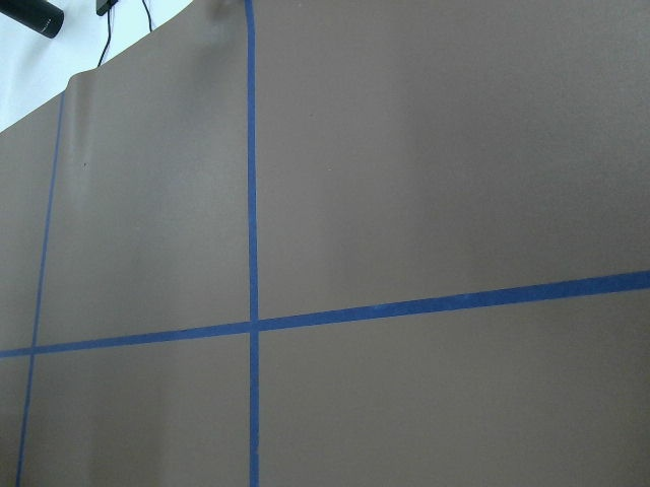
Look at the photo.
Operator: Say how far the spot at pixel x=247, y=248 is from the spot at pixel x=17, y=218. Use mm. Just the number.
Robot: 508
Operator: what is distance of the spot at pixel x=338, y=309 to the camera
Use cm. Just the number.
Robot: 37.6
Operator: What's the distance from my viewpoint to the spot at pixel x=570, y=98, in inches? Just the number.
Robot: 12.1
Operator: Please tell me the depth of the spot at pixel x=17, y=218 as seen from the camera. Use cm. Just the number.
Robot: 73.9
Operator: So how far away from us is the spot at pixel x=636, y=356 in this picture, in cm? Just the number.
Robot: 26.1
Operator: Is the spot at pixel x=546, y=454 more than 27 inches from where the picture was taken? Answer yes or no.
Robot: no
